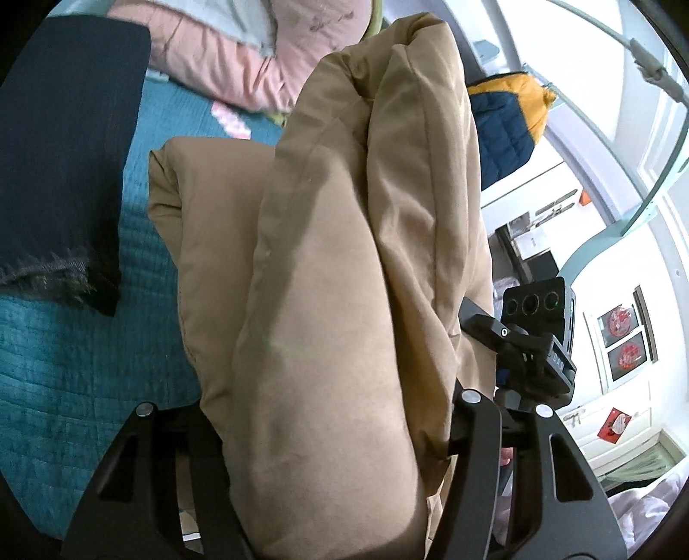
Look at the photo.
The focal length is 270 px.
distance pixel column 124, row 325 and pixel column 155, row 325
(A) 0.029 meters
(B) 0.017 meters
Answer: A
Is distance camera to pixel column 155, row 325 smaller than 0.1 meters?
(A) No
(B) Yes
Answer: A
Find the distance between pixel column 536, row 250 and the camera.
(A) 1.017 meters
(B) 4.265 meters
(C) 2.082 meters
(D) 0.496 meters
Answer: C
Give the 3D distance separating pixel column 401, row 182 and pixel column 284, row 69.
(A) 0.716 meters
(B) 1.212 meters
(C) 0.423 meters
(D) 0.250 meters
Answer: C
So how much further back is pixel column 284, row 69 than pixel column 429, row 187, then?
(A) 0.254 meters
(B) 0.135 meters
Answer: A
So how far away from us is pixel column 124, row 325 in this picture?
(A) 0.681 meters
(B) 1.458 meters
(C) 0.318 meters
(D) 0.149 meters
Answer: D
